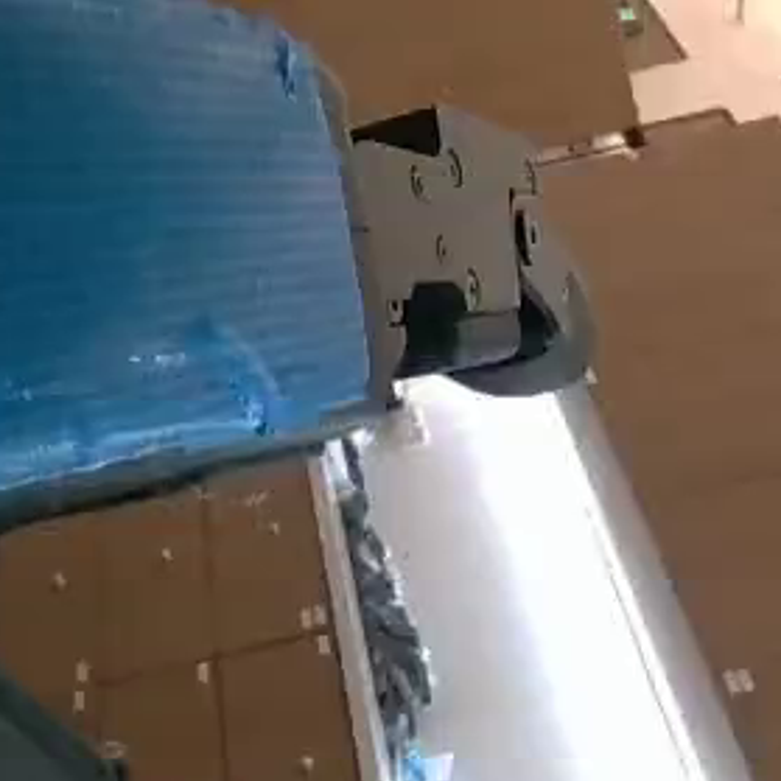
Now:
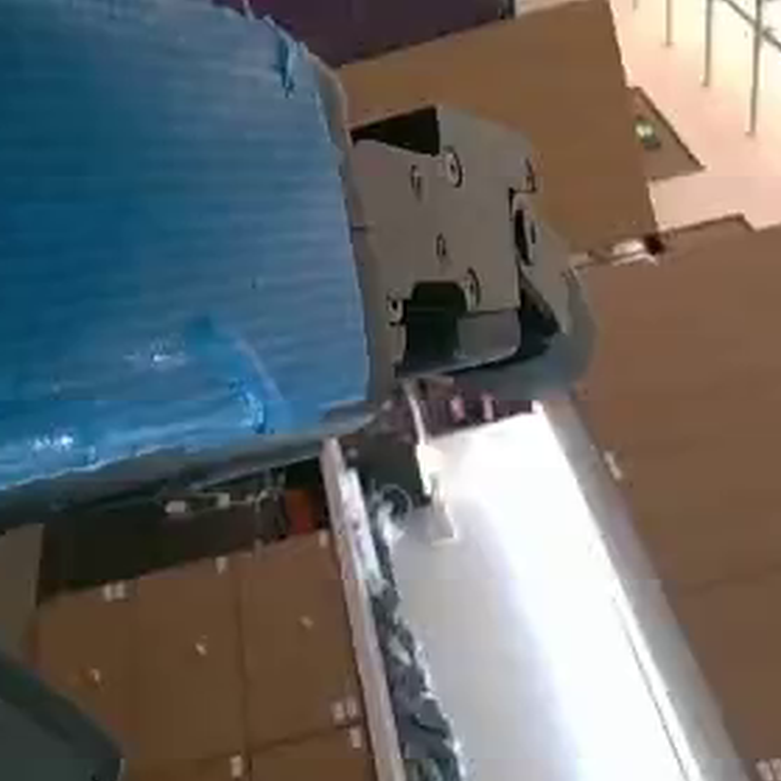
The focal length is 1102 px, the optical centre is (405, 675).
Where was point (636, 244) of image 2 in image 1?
[616, 138]
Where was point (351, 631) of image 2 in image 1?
[319, 534]
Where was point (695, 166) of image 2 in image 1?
[679, 54]
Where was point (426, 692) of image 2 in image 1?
[396, 600]
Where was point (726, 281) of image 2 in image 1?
[707, 178]
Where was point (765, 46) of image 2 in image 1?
out of view
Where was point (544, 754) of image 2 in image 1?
[513, 663]
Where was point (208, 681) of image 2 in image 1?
[174, 588]
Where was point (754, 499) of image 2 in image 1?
[729, 407]
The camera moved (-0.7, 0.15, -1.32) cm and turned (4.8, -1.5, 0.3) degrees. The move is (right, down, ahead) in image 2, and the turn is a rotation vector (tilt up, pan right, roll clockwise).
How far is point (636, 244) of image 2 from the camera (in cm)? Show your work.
Match in image 1: (616, 138)
Lens distortion: small
With the camera's turn undone = (616, 138) rotated by (-4.8, 1.5, -0.3) degrees = (635, 244)
Shift in x = 635 - 636 = -1 px, too small to triangulate
Depth by eye ≈ 354.3 cm
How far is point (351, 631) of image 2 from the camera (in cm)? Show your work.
Match in image 1: (319, 534)
Lens distortion: small
With the camera's turn undone = (319, 534) rotated by (-4.8, 1.5, -0.3) degrees = (348, 628)
Shift in x = 348 - 351 = -3 px, too small to triangulate
Depth by eye ≈ 253.1 cm
